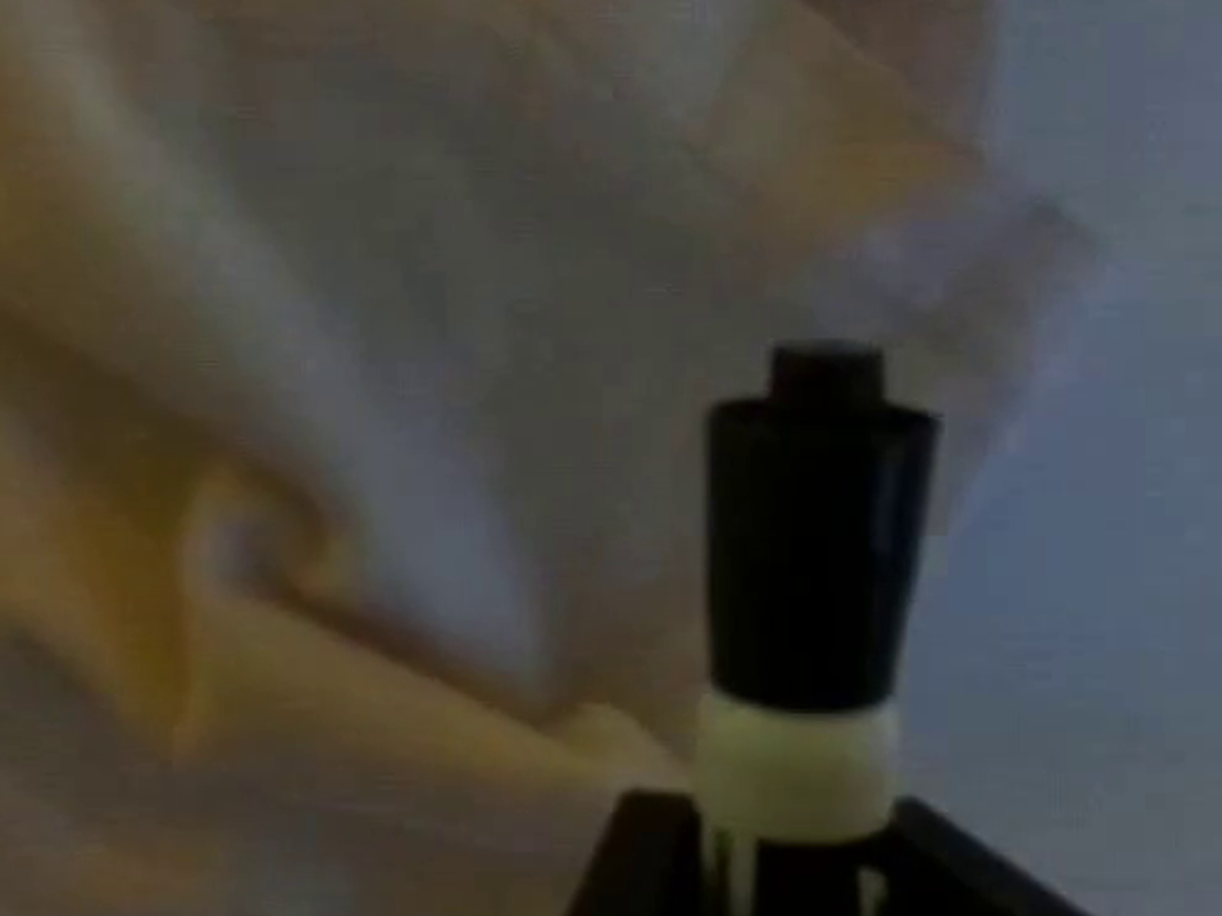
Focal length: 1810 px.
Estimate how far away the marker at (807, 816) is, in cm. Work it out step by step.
Actual size ≈ 1.6 cm
Endpoints: (697, 806), (887, 824)
Size in the image = sqrt((887 - 697)^2 + (824 - 806)^2) = 191 px
Depth = focal length * actual size / size in the image = 1810 * 1.6 / 191 = 15.2 cm
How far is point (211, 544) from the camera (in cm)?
22.7
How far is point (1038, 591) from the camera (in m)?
0.230
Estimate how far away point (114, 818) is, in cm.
24.4
